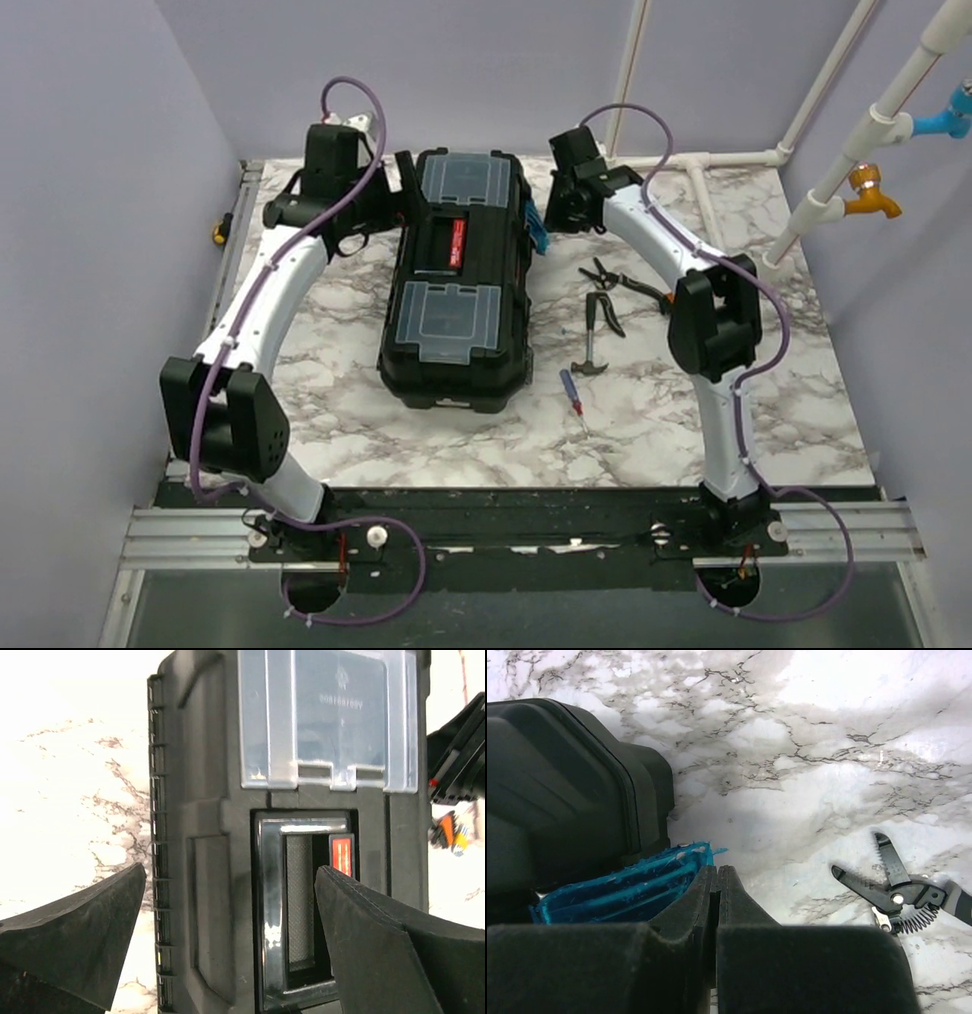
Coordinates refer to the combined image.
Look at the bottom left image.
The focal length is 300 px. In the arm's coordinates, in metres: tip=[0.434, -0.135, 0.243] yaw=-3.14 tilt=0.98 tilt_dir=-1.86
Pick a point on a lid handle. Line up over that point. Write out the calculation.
Lid handle: pixel (307, 908)
Where the gripper would land: (213, 869)
Offset right in the picture ≈ 0.064 m
Offset up in the picture ≈ -0.028 m
Picture right, in the arm's axes = (cos(yaw), sin(yaw)) = (cos(-3.14), sin(-3.14)) = (-1.000, -0.002)
Picture up, in the arm's axes = (-sin(yaw), cos(yaw)) = (0.002, -1.000)
Move = offset right * picture right + offset up * picture up = 0.064 * (-1.000, -0.002) + (-0.028) * (0.002, -1.000) = (-0.064, 0.028) m
Goal = tip + move = (0.434, -0.135) + (-0.064, 0.028) = (0.370, -0.107) m
Distance to move = sqrt((-0.064)^2 + 0.028^2) = 0.070 m
Lined up before moving (within 0.02 m)? 0.070 >= 0.02, so no
